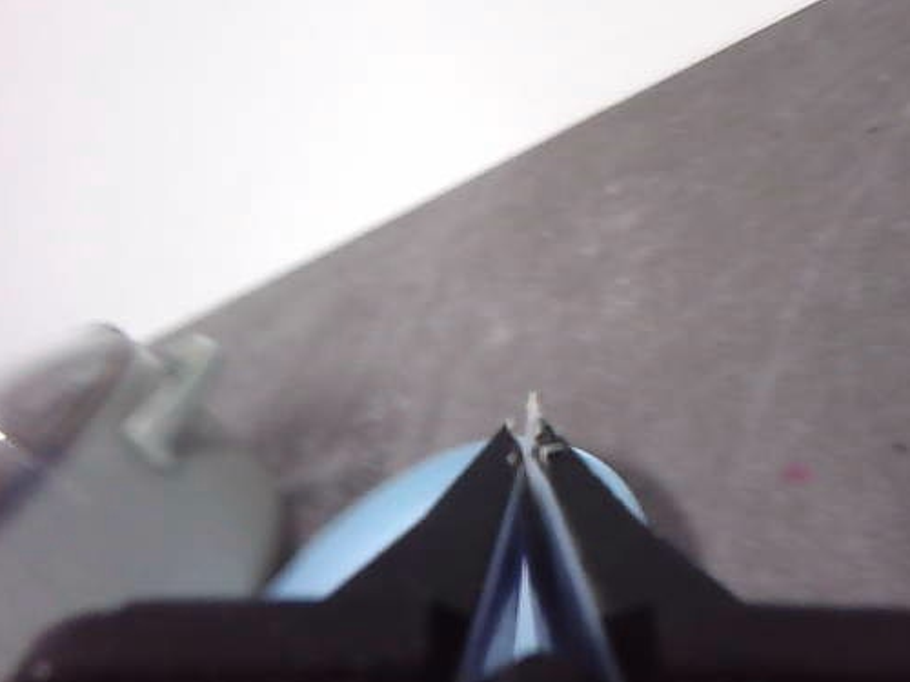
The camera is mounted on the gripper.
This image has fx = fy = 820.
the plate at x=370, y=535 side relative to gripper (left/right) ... Left
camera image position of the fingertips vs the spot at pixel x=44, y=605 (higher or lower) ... Higher
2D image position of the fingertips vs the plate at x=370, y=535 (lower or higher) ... Higher
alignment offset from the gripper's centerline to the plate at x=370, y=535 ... Left by 72 millimeters, down by 174 millimeters
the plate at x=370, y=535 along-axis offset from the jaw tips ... 198 millimeters
